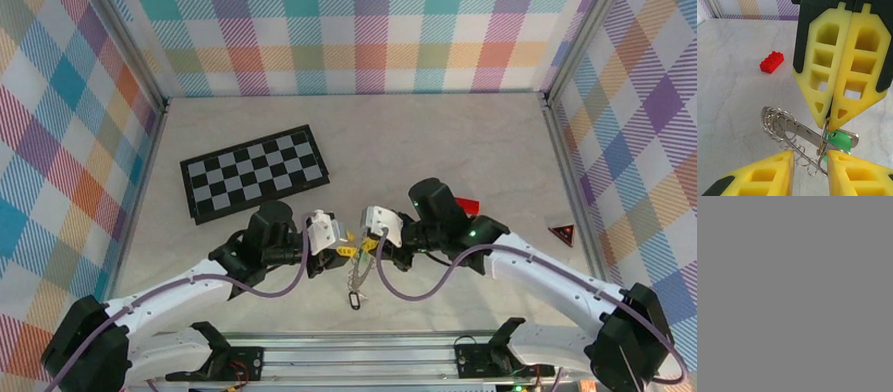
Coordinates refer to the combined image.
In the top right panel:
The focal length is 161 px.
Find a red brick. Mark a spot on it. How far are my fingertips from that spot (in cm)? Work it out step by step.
Where the fingertips would meet: pixel (810, 159), depth ~ 9.3 cm
Red brick: pixel (771, 62), depth ~ 39.9 cm
Forward = object depth - fingertip depth = 39.9 - 9.3 = 30.6 cm
Right of the fingertips ~ -9.4 cm
Down from the fingertips ~ -12.5 cm
Total distance = sqrt(forward**2 + right**2 + down**2) = sqrt(30.6**2 + (-9.4)**2 + (-12.5)**2) = 34.4 cm
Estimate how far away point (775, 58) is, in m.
0.408
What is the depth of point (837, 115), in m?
0.090
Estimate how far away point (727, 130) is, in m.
0.299
